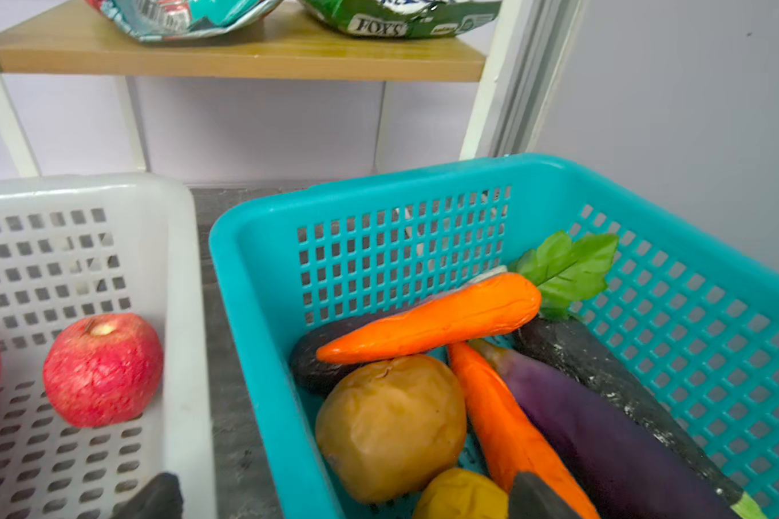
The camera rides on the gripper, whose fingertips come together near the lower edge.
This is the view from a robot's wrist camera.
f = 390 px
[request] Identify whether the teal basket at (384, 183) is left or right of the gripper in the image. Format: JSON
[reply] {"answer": "right"}
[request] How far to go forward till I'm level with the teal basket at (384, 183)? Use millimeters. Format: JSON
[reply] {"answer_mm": 159}
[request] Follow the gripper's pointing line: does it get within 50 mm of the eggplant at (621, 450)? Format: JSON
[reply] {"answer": false}
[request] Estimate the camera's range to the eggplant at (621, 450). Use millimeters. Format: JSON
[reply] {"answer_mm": 168}
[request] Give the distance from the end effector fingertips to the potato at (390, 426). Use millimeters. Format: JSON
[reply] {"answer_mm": 82}
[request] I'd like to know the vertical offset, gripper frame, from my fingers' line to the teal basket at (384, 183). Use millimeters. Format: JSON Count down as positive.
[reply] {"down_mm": -32}
